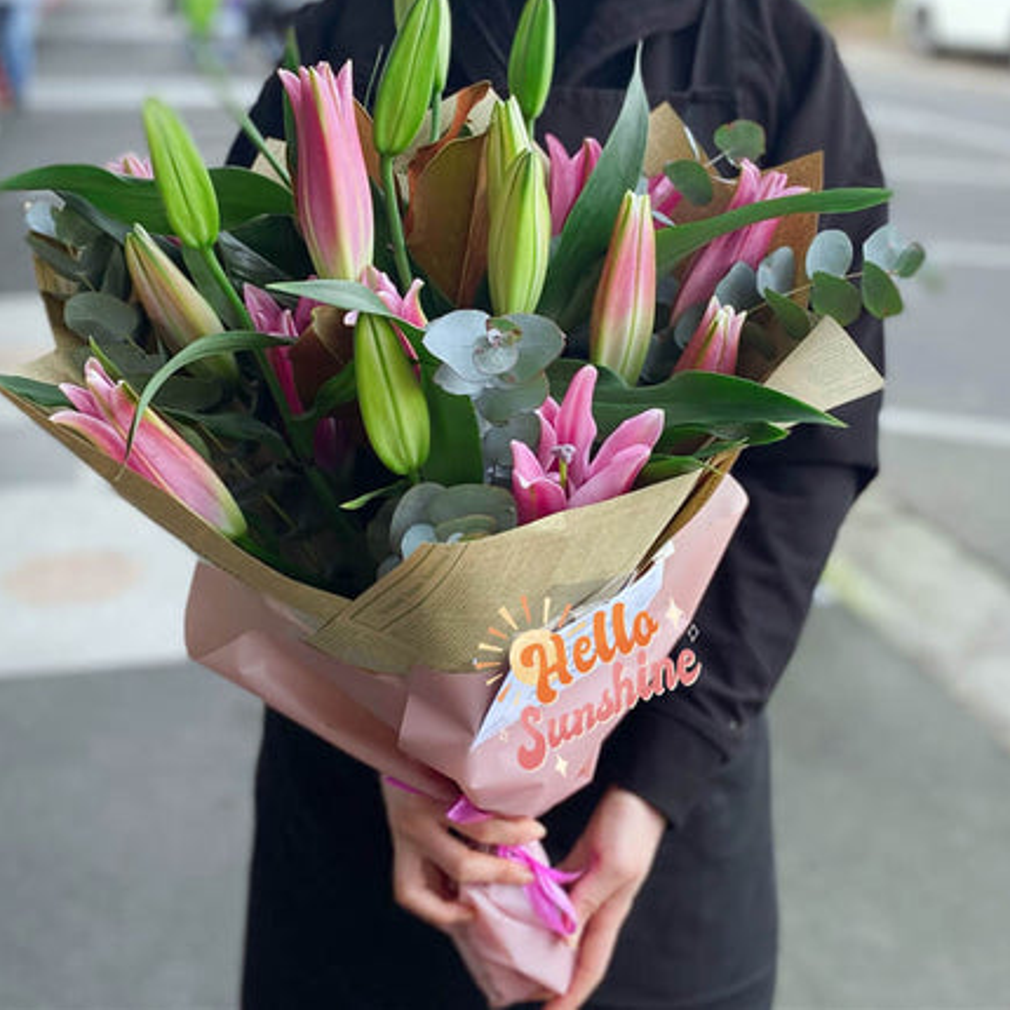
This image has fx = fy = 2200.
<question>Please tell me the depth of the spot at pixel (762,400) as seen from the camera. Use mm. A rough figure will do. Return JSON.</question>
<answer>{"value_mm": 974}</answer>
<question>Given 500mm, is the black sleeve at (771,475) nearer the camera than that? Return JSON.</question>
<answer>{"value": false}</answer>
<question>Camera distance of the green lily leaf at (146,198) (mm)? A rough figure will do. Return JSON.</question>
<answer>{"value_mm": 1015}</answer>
